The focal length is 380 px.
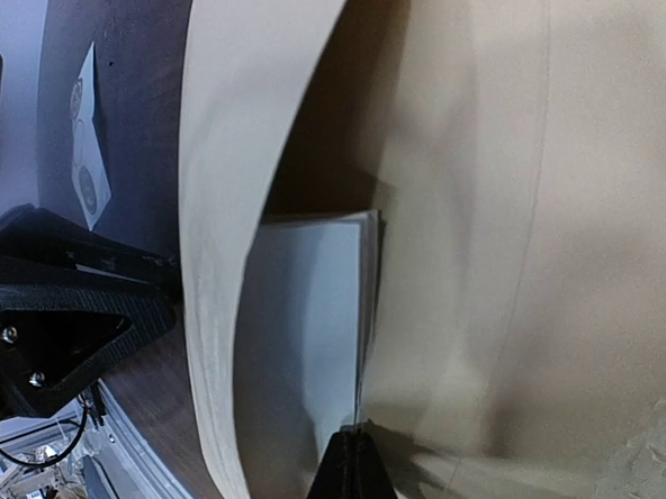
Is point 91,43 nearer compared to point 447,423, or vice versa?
point 447,423

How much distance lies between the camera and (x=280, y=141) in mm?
88

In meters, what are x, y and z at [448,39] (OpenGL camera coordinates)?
(0.021, 0.038, -0.060)

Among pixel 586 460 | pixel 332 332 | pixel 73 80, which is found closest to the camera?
pixel 586 460

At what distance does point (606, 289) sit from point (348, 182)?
0.056 metres

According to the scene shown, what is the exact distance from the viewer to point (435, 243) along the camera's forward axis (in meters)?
0.070

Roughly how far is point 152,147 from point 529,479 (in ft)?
0.548

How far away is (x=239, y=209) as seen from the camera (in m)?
0.102

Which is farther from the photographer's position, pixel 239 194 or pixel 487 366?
pixel 239 194

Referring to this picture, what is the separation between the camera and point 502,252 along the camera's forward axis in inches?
2.42

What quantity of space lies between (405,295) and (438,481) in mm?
49

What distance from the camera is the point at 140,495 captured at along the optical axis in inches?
13.34

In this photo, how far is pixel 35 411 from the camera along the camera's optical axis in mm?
109

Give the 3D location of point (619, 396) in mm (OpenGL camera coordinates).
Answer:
(50, -26, -50)

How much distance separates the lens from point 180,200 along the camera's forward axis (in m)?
0.127

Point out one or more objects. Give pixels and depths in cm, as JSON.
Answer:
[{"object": "small white sticker card", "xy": [87, 148], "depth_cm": 20.2}, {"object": "white folded paper letter", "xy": [305, 328], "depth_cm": 9.3}]

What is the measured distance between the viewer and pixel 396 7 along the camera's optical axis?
0.065 m

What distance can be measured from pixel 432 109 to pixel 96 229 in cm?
23.1
